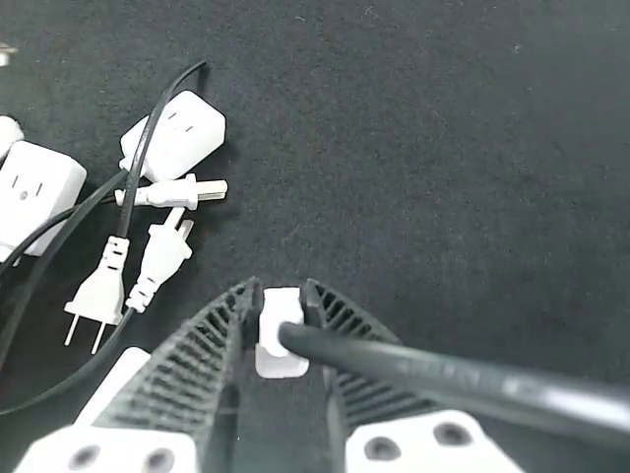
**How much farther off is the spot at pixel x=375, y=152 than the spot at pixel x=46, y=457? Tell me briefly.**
About 18.3 cm further away.

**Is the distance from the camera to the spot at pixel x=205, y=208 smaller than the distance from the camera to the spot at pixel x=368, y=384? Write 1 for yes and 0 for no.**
0

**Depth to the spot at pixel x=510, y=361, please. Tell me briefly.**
I'd estimate 21.9 cm.

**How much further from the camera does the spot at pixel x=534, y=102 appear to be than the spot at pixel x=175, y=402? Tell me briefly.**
By about 19.3 cm.

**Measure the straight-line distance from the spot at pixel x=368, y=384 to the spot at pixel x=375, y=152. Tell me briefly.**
18.4 cm

